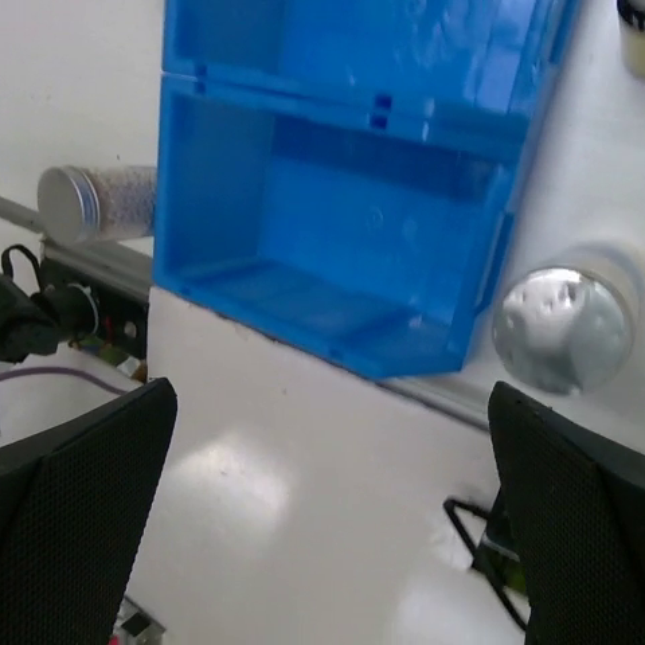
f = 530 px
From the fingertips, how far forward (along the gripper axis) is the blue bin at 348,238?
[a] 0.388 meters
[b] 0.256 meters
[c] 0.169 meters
b

